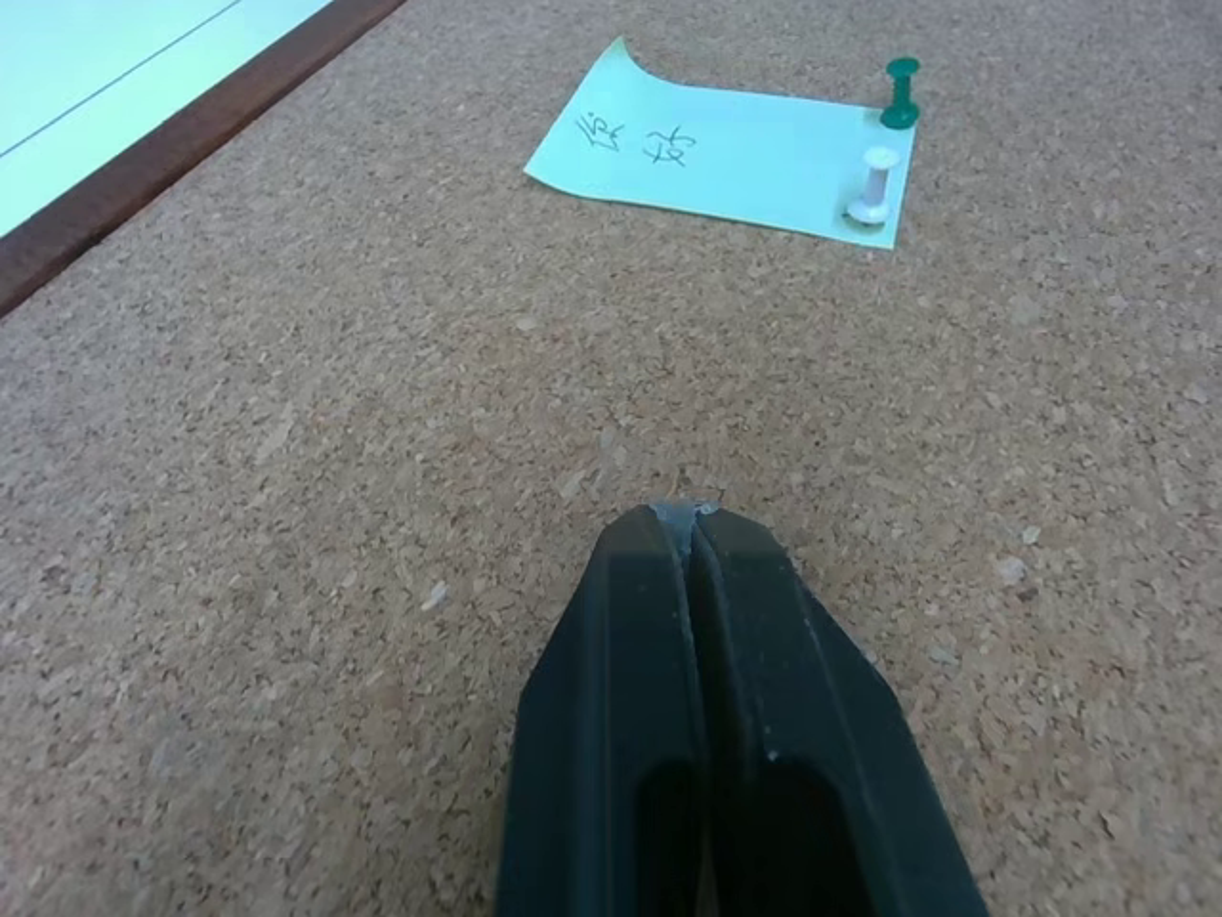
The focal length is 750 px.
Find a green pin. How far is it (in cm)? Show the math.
Location: (902, 94)
Edge pixels: (900, 58), (900, 128)
Apparent size = 128 - 58 = 70 px
Real size ≈ 1.4 cm
Distance = focal length × real size / apparent size = 750 × 1.4 / 70 = 15.0 cm
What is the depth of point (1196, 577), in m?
0.100
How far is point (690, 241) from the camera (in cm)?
14.6
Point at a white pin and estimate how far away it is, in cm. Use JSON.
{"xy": [873, 186], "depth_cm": 14.0}
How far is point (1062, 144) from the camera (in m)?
0.159
